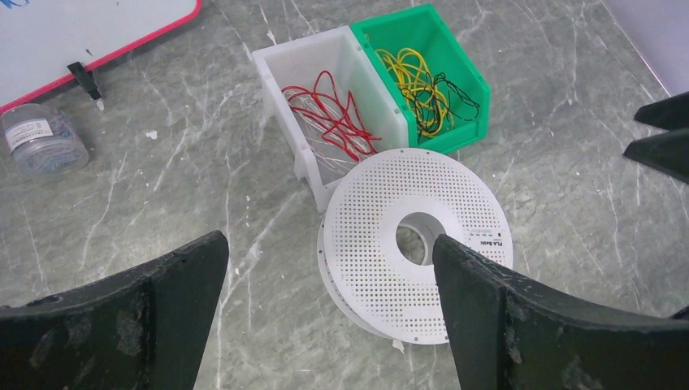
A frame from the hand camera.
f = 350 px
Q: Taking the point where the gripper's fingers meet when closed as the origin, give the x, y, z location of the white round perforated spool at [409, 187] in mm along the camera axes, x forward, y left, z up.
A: (219, -75, 28)
